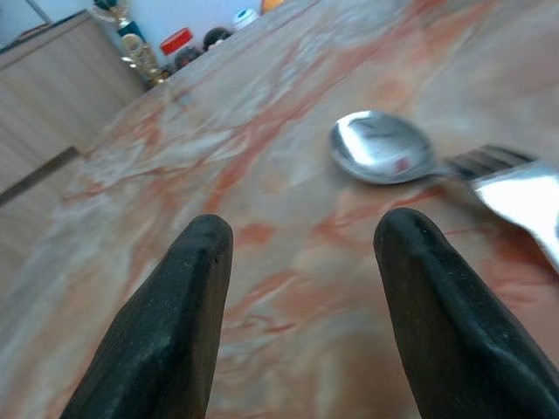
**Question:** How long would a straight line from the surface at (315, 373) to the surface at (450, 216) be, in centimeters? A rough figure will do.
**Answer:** 8 cm

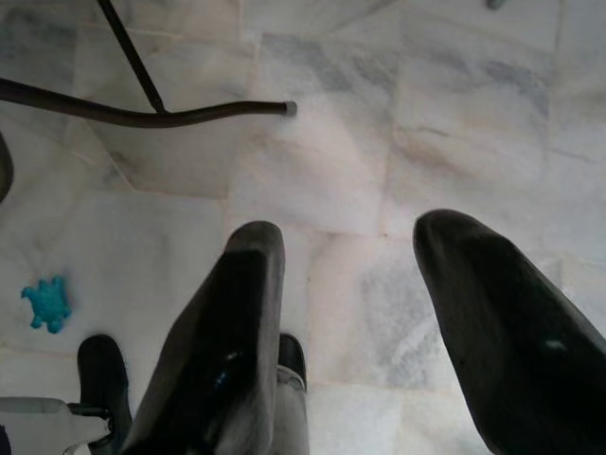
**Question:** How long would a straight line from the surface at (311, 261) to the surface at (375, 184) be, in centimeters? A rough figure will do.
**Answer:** 18 cm

